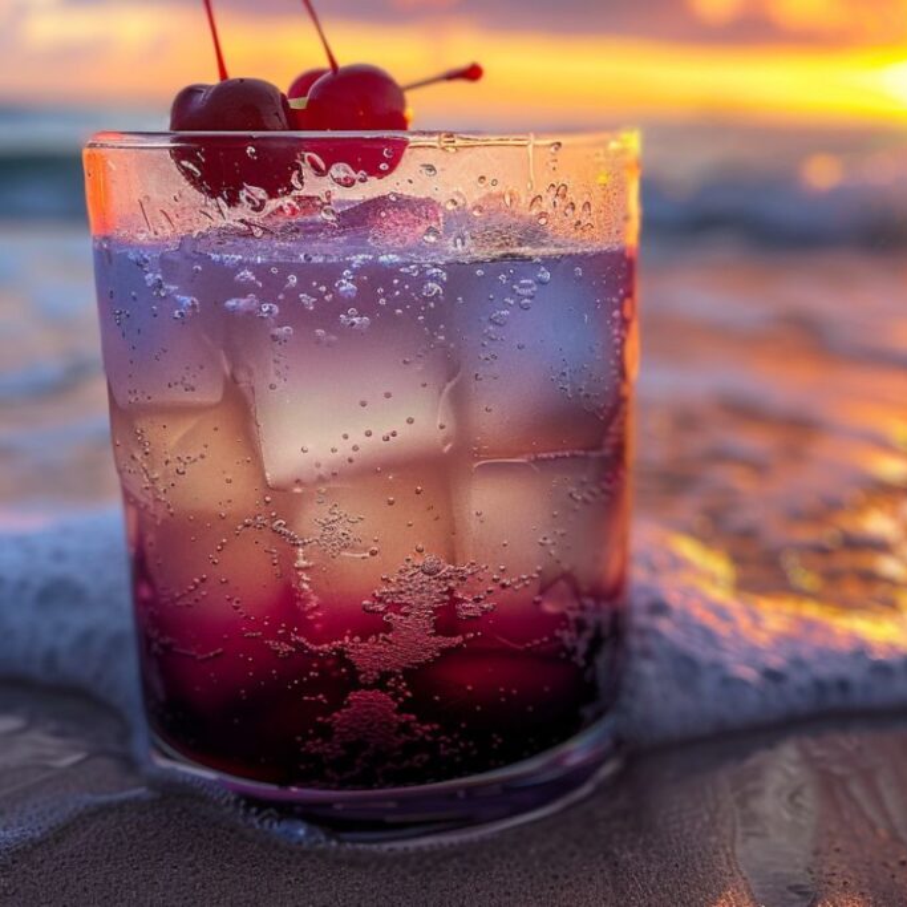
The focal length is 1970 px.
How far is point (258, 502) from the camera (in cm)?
29.9
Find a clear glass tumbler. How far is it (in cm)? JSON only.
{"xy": [373, 458], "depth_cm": 29.6}
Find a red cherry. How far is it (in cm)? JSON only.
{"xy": [231, 152], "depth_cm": 28.6}
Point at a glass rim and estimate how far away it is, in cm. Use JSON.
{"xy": [379, 134], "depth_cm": 28.4}
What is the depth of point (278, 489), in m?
0.297
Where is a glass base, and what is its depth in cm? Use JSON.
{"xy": [433, 800], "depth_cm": 31.4}
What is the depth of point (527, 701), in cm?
31.6
